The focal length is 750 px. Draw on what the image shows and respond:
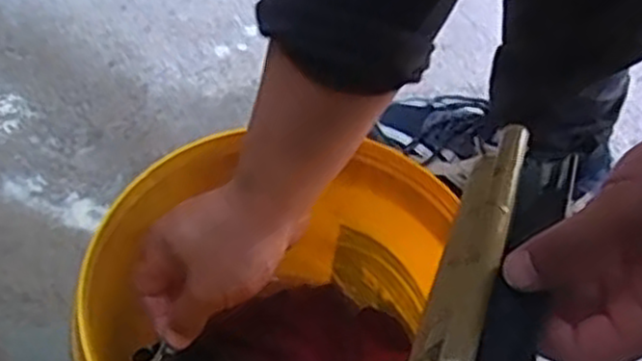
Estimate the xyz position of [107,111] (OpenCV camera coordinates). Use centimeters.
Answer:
(-24.5, -7.9, 84.9)

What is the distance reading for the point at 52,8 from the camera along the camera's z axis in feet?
3.090

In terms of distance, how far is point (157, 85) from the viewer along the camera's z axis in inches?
34.68

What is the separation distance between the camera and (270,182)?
0.432 m

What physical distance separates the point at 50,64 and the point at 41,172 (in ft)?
0.538

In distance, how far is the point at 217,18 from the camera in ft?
3.146

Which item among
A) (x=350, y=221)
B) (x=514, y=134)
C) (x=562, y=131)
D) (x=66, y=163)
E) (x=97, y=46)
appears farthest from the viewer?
(x=97, y=46)

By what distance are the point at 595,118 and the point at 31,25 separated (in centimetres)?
66.5

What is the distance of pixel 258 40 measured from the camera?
0.940 metres

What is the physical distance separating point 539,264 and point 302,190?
15.5 cm

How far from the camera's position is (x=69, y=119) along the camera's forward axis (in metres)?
0.836

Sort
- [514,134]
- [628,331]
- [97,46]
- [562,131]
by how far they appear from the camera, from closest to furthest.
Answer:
[628,331] → [514,134] → [562,131] → [97,46]

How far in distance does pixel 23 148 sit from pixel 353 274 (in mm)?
413

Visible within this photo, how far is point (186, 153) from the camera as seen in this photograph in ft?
1.637

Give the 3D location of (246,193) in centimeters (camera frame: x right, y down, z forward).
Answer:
(-4.4, 0.8, 43.8)

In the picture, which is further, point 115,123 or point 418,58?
point 115,123

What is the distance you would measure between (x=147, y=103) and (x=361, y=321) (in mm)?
392

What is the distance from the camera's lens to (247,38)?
0.942 meters

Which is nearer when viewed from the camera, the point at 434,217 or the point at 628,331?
the point at 628,331

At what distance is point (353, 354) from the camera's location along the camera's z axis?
0.594 m

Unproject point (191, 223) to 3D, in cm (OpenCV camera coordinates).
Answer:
(-7.9, 2.6, 45.2)

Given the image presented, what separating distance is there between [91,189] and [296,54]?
0.460m
